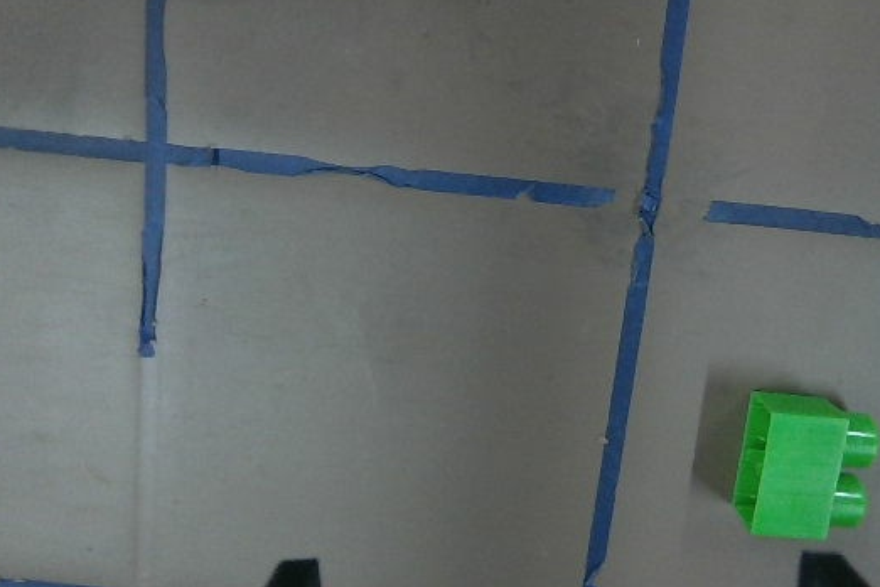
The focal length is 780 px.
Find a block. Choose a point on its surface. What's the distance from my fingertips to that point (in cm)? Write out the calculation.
Where the fingertips would meet: at (555, 574), depth ≈ 16.0 cm
Block: at (794, 493), depth ≈ 37.1 cm
Ahead = object depth - fingertip depth = 37.1 - 16.0 = 21.1 cm
Right of the fingertips ≈ 12.9 cm
Down from the fingertips ≈ 3.8 cm
Total distance = √(ahead² + right² + down²) = √(21.1² + 12.9² + 3.8²) = 25.0 cm
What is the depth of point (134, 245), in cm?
38.3
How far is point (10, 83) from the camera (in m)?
0.37
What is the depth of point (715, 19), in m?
0.36
